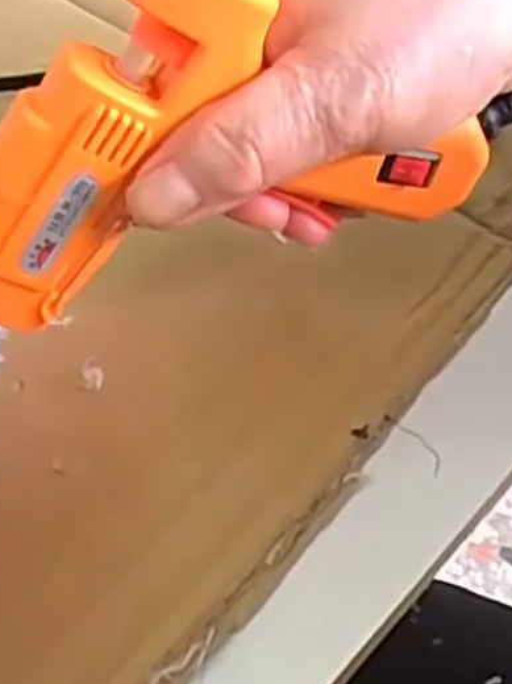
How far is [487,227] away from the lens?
1.058 feet

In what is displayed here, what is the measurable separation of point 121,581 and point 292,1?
14.4 cm

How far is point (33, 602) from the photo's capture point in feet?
0.786

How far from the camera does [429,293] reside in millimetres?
303

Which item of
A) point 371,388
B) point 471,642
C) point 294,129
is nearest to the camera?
point 294,129

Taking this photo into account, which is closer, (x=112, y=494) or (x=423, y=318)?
(x=112, y=494)

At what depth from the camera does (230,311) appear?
0.946 feet

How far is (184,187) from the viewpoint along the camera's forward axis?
8.94 inches

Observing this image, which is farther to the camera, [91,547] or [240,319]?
[240,319]

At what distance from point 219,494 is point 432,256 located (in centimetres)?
10.4

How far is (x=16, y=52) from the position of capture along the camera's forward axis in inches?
14.28

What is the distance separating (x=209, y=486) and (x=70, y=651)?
54 mm

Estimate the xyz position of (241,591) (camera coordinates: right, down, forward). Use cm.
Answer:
(-0.4, 6.0, 24.7)

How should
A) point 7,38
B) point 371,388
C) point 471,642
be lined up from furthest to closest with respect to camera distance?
point 471,642, point 7,38, point 371,388

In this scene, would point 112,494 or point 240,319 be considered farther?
point 240,319

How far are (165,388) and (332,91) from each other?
0.325ft

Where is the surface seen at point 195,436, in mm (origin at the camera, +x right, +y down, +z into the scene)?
(-16, 25, 270)

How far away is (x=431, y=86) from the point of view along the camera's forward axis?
223 millimetres

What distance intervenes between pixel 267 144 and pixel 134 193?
33 millimetres

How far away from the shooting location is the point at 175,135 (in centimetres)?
22.7

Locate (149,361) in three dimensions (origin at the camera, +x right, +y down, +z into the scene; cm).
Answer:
(-3.0, 0.5, 28.1)

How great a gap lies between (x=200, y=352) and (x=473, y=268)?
9.3cm

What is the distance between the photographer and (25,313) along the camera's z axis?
25.5cm
